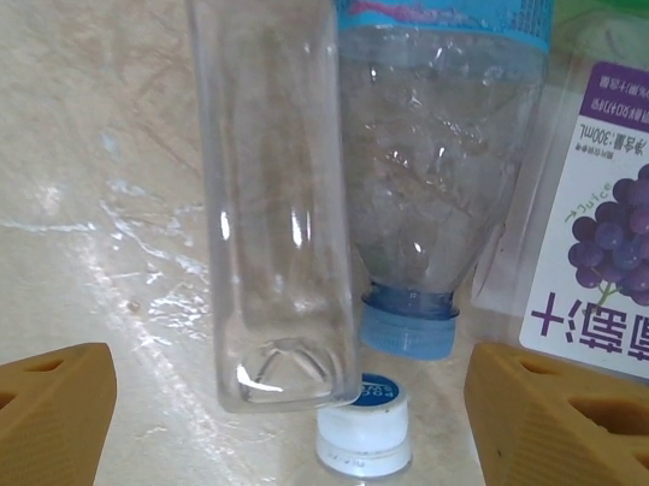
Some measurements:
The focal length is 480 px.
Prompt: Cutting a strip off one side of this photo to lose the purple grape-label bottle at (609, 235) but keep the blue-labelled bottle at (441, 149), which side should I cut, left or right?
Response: Right.

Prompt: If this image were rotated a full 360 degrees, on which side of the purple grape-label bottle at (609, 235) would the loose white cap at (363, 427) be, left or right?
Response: Left.

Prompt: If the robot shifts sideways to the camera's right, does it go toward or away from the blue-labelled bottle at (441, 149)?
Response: Toward.

